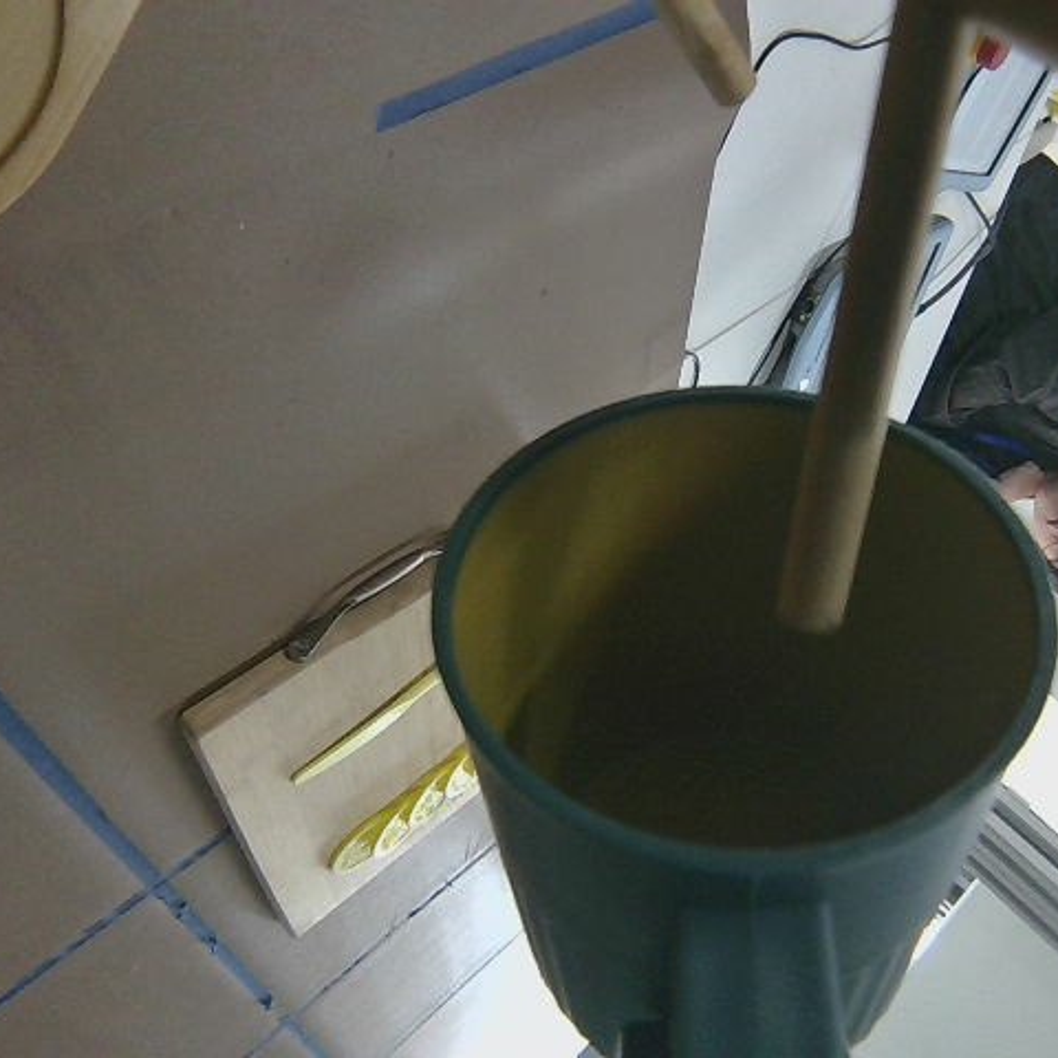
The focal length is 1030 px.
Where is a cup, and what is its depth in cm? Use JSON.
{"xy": [739, 803], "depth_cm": 20.1}
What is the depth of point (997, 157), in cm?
110.3
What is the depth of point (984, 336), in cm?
157.0
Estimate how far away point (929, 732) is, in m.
0.17
